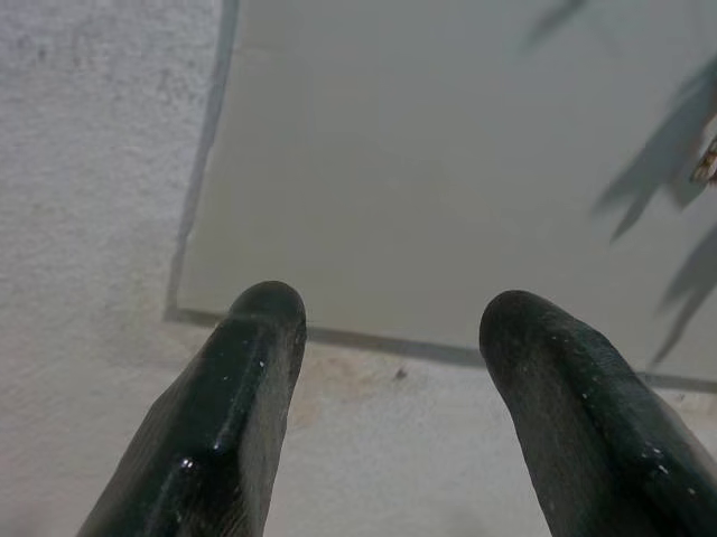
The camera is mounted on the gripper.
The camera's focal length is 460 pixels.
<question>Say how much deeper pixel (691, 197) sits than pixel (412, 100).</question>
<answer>I'd say 4.3 cm.</answer>
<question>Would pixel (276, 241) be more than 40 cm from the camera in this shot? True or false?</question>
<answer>False</answer>
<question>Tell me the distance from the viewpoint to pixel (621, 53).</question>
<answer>Pixel (621, 53) sits about 15.4 cm away.</answer>
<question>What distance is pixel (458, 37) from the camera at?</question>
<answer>About 14.0 cm.</answer>
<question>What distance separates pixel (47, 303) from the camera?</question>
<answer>The depth is 15.3 cm.</answer>
